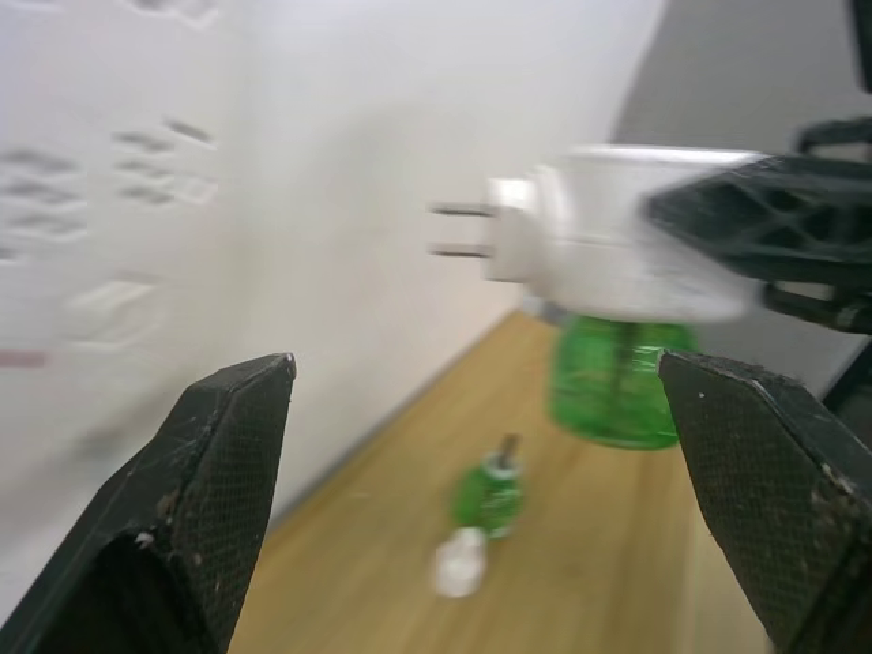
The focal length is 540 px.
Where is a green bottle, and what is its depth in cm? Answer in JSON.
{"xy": [619, 382], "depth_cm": 16.1}
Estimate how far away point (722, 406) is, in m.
0.081
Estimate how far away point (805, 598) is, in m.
0.062
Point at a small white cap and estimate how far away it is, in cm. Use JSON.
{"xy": [461, 560], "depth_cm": 30.5}
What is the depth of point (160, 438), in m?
0.066
